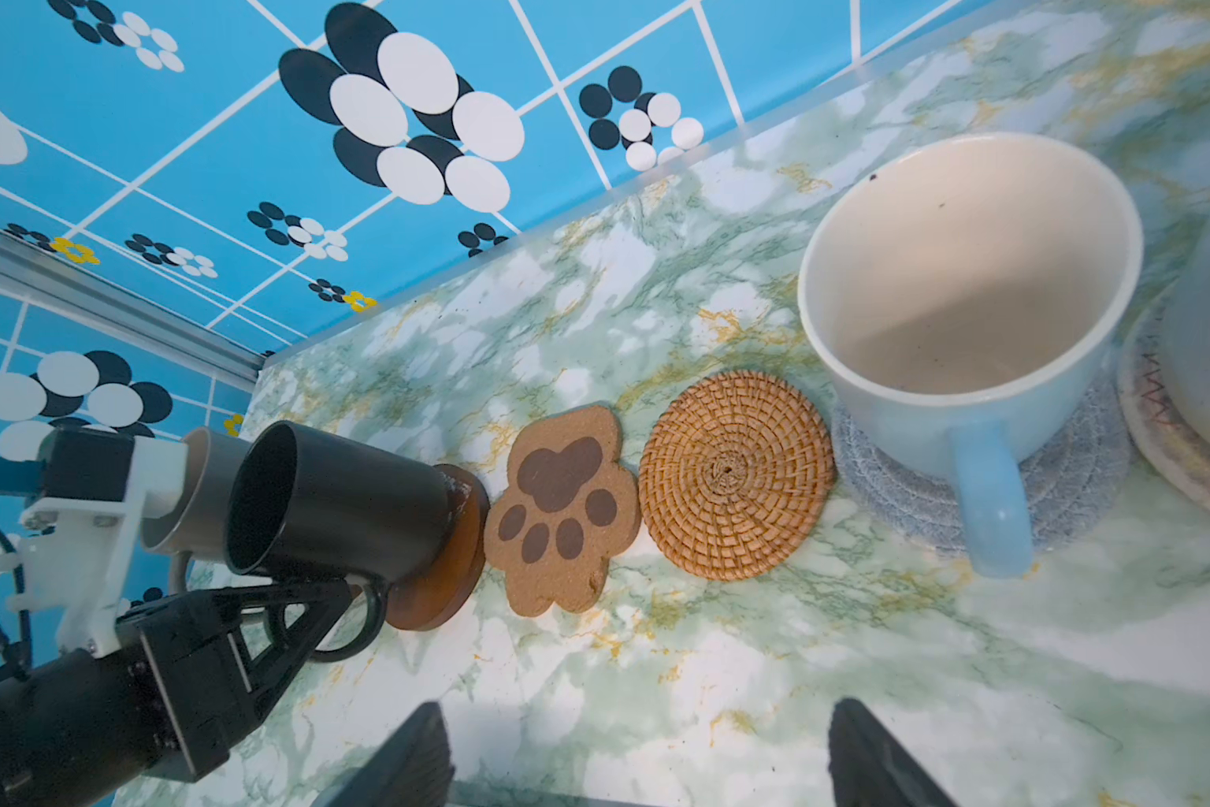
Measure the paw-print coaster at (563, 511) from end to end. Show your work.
Actual size ~ 12.2 cm
Opposite edges: (547, 417), (572, 611)
Size in pixels = sqrt((572 - 547)**2 + (611 - 417)**2) = 196 px
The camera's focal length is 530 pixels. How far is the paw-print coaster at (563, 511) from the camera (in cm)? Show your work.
Depth = focal length * actual size / size in pixels = 530 * 12.2 / 196 = 33.0 cm
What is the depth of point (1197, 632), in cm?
17.5
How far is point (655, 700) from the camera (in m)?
0.261
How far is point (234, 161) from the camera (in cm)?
45.6
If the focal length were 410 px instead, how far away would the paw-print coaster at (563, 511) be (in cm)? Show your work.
Depth = focal length * actual size / size in pixels = 410 * 12.2 / 196 = 25.5 cm
